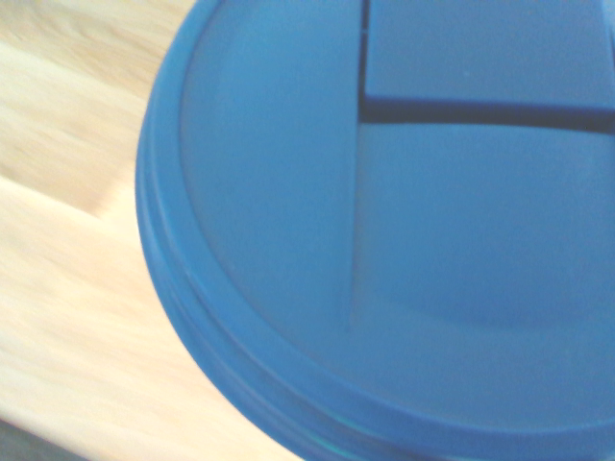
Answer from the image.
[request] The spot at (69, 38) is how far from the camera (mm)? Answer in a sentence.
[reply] Looking through the camera, the spot at (69, 38) is about 448 millimeters away.
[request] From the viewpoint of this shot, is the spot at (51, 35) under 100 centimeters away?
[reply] yes
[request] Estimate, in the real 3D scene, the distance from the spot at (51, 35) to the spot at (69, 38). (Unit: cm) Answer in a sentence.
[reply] Between the spot at (51, 35) and the spot at (69, 38), the distance is 1.4 centimeters.
